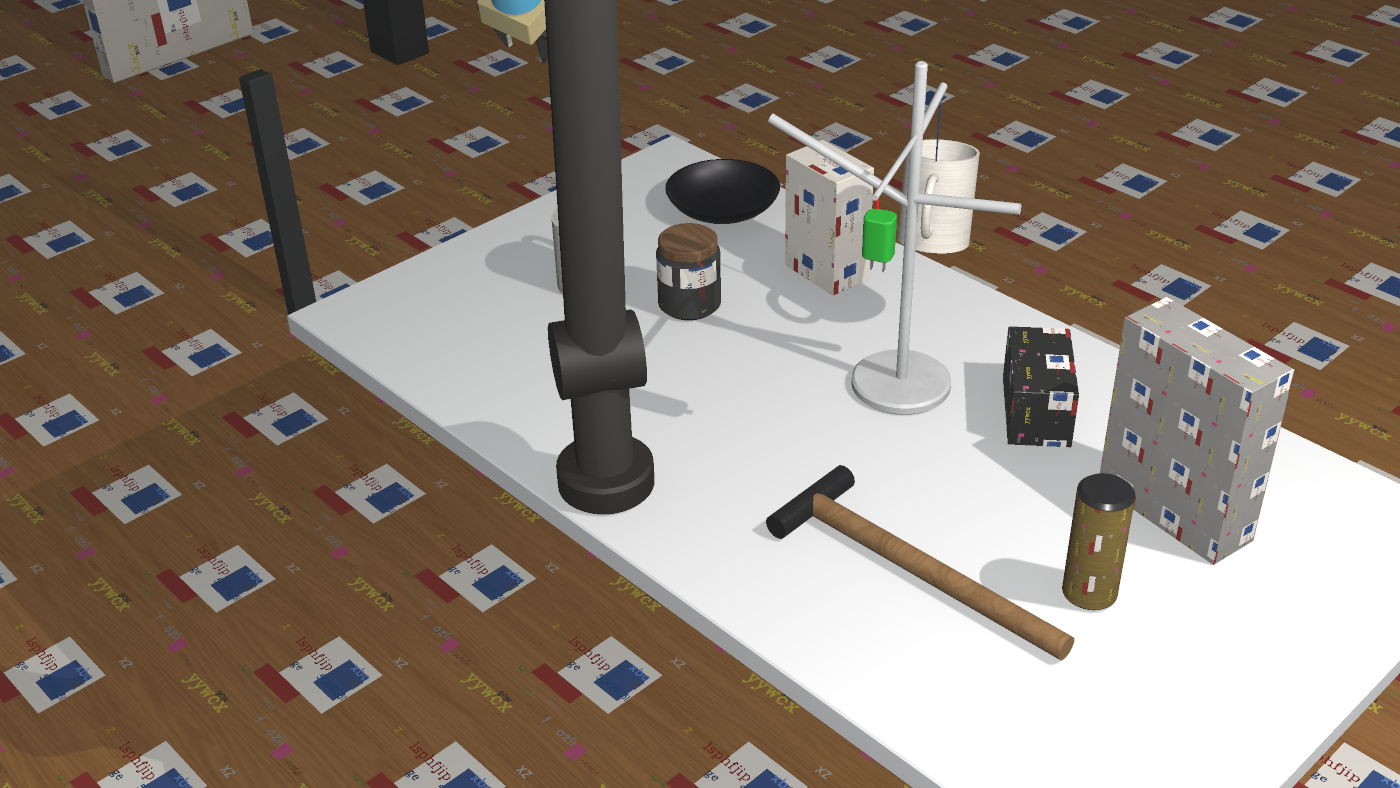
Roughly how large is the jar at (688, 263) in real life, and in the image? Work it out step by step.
Actual span ≈ 11.5 cm
Endpoints: (688, 223), (688, 319)
Apparent span = 319 − 223 = 96 px
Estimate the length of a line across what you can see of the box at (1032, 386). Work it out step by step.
Actual span ≈ 7.7 cm
Endpoints: (1003, 385), (1077, 388)
Apparent span = √((1077 − 1003)² + (388 − 385)²) = 74 px
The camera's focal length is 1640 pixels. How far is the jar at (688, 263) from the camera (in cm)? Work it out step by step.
Distance = focal length × actual span / apparent span = 1640 × 11.5 / 96 = 196.5 cm
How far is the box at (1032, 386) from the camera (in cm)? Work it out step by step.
Distance = focal length × actual span / apparent span = 1640 × 7.7 / 74 = 170.6 cm
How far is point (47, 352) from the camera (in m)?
3.080
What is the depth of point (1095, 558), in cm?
153.3
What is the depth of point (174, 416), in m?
2.911
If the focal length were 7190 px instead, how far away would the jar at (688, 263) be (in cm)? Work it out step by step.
Distance = focal length × actual span / apparent span = 7190 × 11.5 / 96 = 861.3 cm
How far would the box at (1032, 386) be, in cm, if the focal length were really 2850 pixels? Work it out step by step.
Distance = focal length × actual span / apparent span = 2850 × 7.7 / 74 = 296.6 cm
